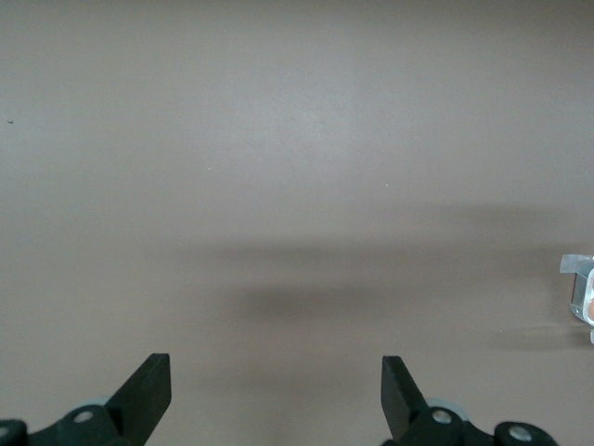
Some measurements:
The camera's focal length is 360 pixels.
The camera sees the spot at pixel (502, 229) at a depth of 564mm.
From the spot at pixel (347, 195) to the spot at pixel (384, 124) it is 121mm.
The estimated depth of the spot at pixel (299, 413) from the camera is 616mm.
Relative to the camera, the spot at pixel (275, 289) sits at a depth of 583mm.
A string stretched from the spot at pixel (275, 289) to the spot at pixel (451, 68) would measure 431mm.
